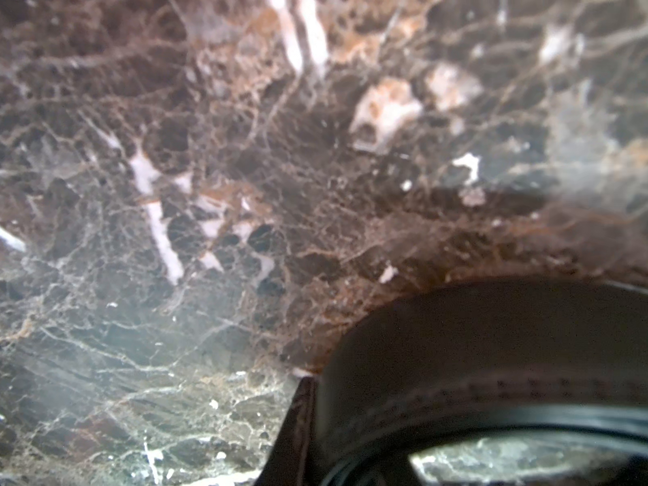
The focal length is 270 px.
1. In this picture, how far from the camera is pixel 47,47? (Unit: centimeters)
Somewhere near 6.0 centimeters.
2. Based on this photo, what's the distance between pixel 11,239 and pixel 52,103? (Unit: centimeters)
It comes to 4.6 centimeters.
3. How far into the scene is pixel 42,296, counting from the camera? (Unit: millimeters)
It's roughly 92 millimeters from the lens.
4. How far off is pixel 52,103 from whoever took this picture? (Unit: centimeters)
6.5 centimeters or so.
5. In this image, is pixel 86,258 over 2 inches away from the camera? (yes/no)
Yes
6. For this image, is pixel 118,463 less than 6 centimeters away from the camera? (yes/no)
No
